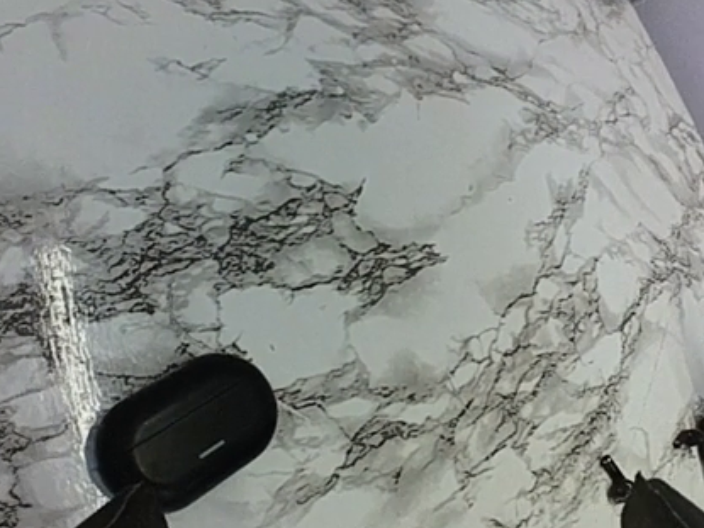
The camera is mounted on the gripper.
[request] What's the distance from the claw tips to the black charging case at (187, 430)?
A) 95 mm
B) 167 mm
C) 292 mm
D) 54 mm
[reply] A
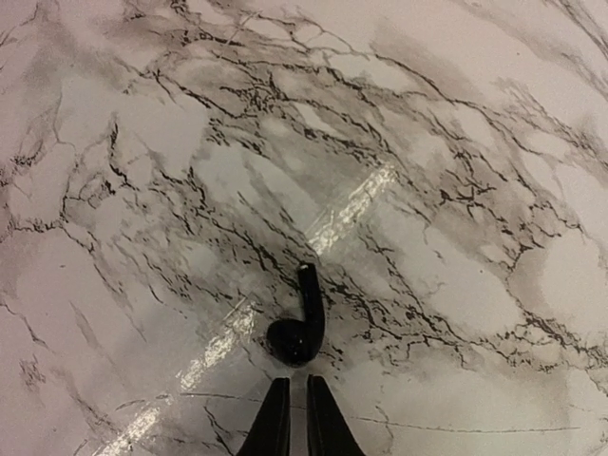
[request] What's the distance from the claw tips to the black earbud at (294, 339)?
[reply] 17 mm.
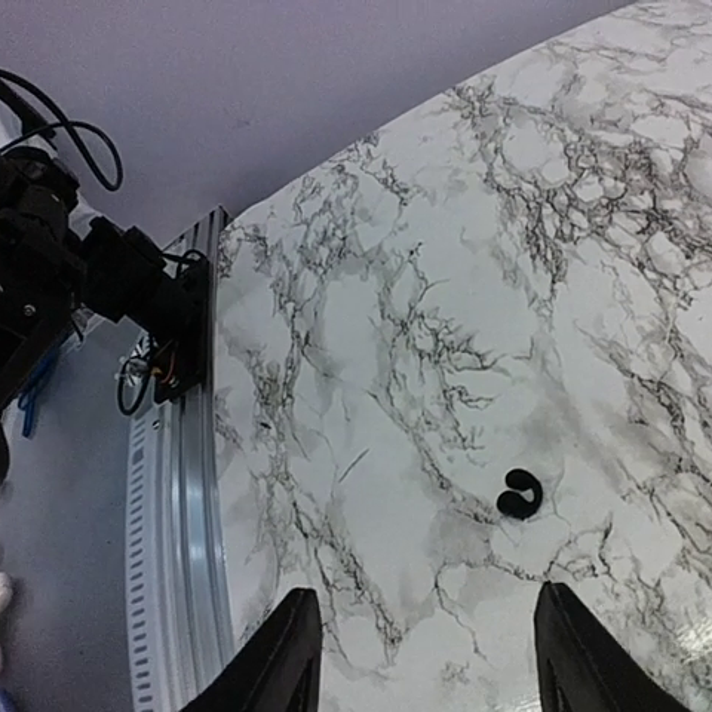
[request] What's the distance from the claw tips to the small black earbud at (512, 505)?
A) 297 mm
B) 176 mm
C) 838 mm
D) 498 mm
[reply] B
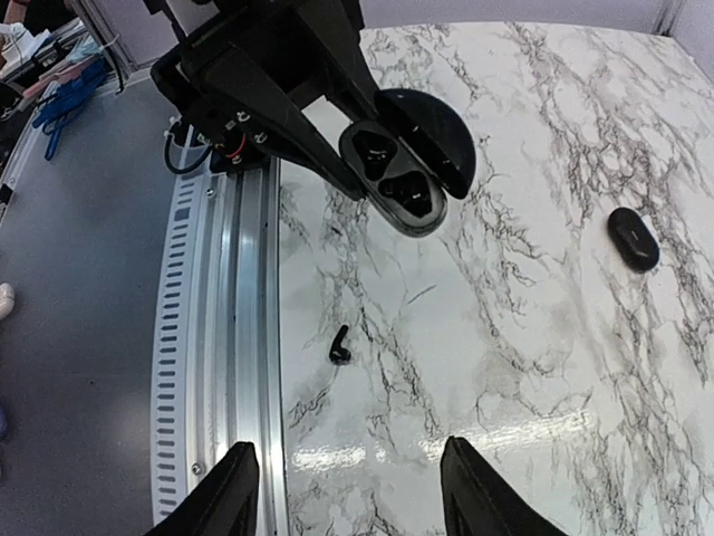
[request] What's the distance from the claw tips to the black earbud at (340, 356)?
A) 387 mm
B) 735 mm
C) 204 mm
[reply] C
